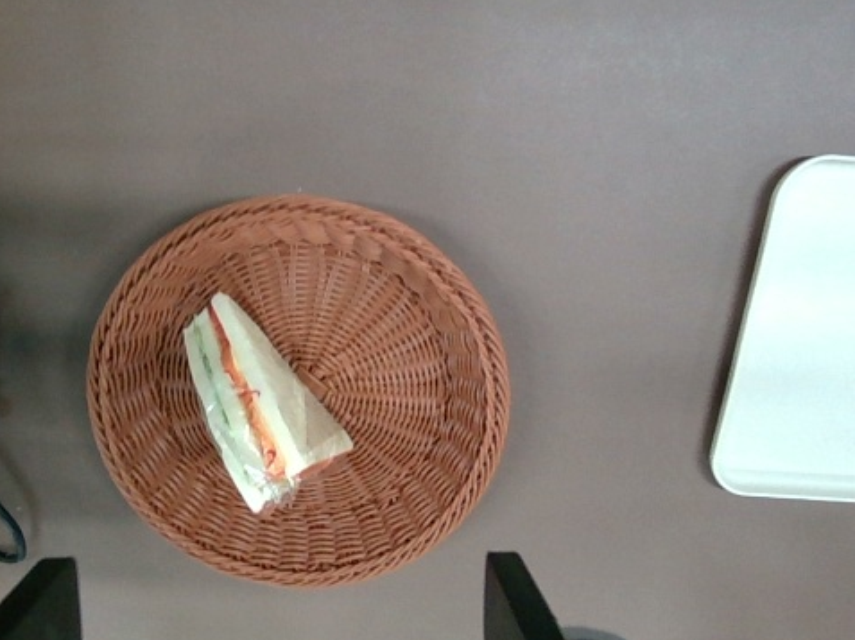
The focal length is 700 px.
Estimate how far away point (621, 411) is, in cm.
54.4
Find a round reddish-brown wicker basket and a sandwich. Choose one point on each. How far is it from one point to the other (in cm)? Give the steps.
Round reddish-brown wicker basket: at (377, 321), depth: about 50.5 cm
Sandwich: at (273, 431), depth: about 42.9 cm
Difference across the image: about 9.4 cm
Depth difference = 50.5 - 42.9 = 7.6 cm
Straight-line distance = sqrt(difference across the image^2 + depth difference^2) = sqrt(9.4^2 + 7.6^2) = 12.1 cm
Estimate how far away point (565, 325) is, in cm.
52.3
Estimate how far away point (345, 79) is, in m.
0.471
